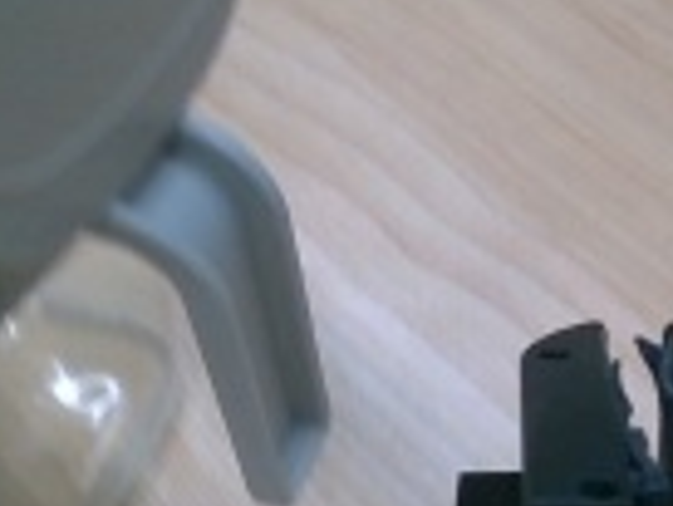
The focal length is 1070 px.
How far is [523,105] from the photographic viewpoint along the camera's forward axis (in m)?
0.303

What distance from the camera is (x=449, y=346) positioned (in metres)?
0.245

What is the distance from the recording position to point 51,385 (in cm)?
24.0

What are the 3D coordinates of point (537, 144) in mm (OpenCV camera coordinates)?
(56, -30, 291)

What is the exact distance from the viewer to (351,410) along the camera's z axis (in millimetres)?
233

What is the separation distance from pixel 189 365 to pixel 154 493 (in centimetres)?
3.2

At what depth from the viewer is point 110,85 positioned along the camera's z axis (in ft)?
0.454

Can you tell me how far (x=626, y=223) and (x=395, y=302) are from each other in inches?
2.59

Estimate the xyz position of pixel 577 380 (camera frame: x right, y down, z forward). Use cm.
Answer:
(2.2, 1.2, 9.4)

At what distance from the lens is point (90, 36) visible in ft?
0.433

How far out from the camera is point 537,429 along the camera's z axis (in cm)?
8.6

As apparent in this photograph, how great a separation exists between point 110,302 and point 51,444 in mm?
40

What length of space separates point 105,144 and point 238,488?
10.1 centimetres

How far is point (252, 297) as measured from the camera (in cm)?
16.8

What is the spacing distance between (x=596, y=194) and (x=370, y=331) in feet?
0.247

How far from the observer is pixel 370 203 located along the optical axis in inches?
10.91

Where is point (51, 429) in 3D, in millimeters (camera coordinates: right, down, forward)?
(-57, 37, 232)
